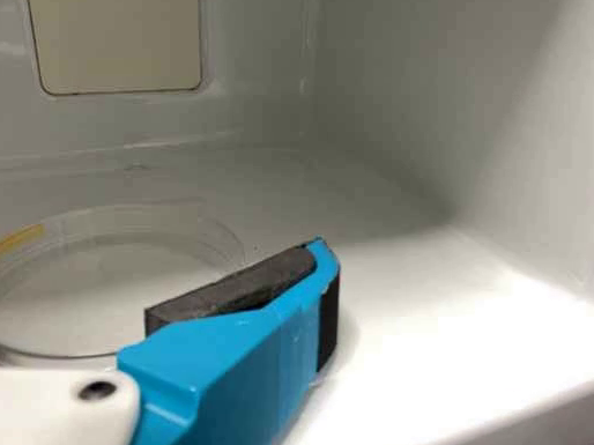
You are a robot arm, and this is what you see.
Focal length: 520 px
1. How far from the camera would you say the dish located at 93,229 is?
It's 8.8 inches away.
2. distance from the surface at 60,118 to the dish located at 93,229?
Looks like 5.5 inches.
3. Relative to the camera, is the surface at 514,414 farther off than the surface at 307,199? Write 1 for yes and 0 for no.
0
4. Work out how far the surface at 302,91 is from the camera's viewpoint.
Approximately 15.2 inches.
5. Which sits closer to the camera, the surface at 60,118 or the surface at 50,329, in this frame?
The surface at 50,329.
